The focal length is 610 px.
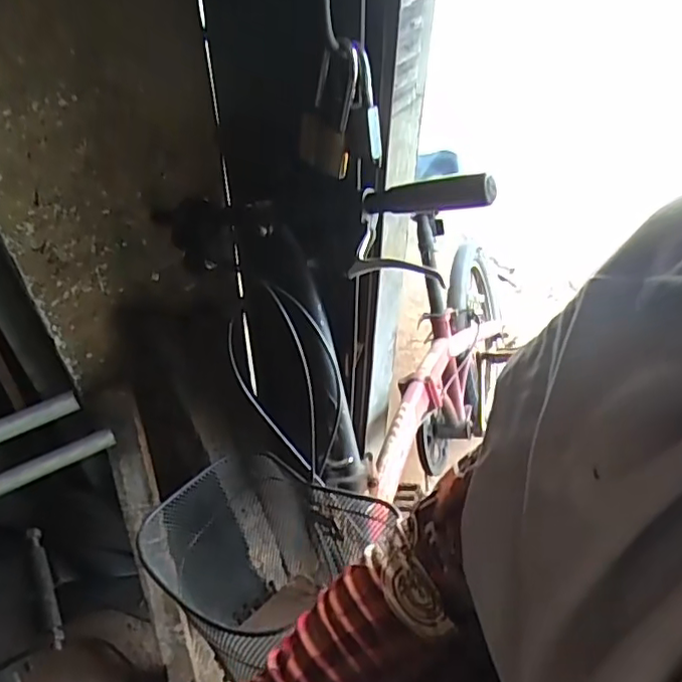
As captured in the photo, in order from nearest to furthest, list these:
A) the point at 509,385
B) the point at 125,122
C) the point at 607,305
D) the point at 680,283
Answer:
the point at 680,283, the point at 607,305, the point at 509,385, the point at 125,122

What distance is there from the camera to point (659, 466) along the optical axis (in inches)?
7.11

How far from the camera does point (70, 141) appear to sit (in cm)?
74.1

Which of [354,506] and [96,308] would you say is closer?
[354,506]

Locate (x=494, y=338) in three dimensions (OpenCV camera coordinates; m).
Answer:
(0.377, -0.006, 1.506)

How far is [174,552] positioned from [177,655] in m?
0.221

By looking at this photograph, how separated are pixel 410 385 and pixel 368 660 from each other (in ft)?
2.683

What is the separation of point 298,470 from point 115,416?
14.67 inches

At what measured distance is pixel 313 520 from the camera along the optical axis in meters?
0.833

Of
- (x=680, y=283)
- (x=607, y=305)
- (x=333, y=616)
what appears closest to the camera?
(x=680, y=283)

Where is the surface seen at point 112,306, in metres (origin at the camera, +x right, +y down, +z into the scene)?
(-0.347, -0.053, 0.930)

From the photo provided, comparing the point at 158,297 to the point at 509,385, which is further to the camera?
the point at 158,297

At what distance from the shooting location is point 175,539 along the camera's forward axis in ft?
3.573

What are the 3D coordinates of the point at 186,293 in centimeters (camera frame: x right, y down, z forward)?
(-23.3, -7.2, 92.3)

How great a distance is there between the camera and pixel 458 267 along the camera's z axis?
157.2 cm

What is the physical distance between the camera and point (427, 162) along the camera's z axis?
4.172 ft

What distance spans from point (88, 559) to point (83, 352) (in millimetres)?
469

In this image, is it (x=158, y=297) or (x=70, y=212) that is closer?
(x=70, y=212)

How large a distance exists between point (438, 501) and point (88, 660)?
1153 mm

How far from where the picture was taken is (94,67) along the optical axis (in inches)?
27.33

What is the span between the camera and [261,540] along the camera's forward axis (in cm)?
114.5

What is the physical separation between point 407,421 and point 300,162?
553 millimetres

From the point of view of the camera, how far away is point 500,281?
88.05 inches
